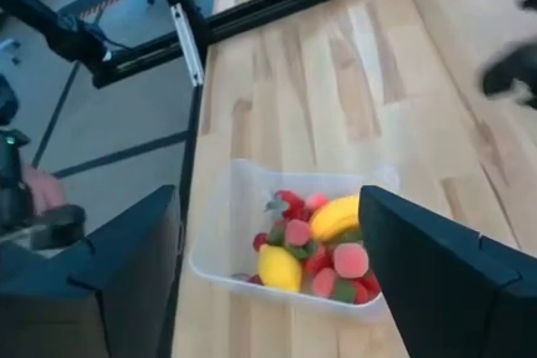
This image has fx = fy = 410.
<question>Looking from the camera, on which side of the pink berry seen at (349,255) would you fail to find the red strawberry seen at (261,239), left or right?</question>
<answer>right</answer>
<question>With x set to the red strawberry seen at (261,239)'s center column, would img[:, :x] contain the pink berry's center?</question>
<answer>no</answer>
